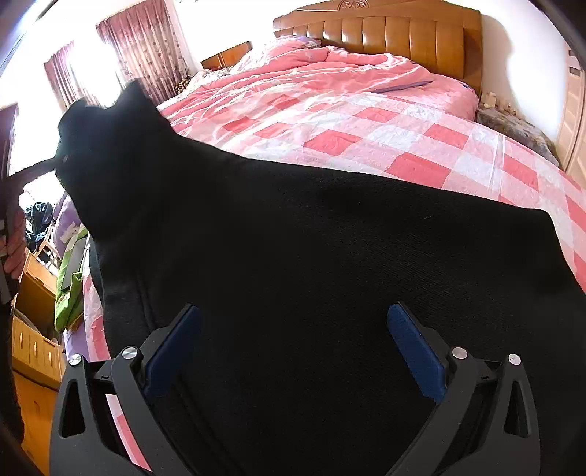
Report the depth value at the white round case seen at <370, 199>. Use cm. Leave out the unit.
white round case not visible
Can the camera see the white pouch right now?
no
Going by depth from the camera, is the pink checked bedspread seen at <421, 146> the nearer one relative to the spot at pixel <162, 95>?
yes
The spot at pixel <306, 360>: more than 8.6 centimeters from the lens or not?
yes
Guess how far the spot at pixel <271, 193> is from the lens. Use cm. Leave out the unit.
20.9
